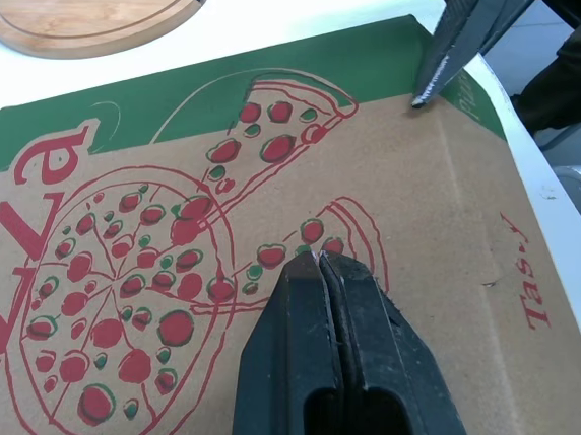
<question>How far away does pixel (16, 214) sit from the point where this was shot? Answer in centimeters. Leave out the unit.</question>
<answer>15.9</answer>
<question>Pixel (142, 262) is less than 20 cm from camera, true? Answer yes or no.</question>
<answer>Yes.</answer>
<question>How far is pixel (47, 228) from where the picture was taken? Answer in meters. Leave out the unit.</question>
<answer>0.150</answer>
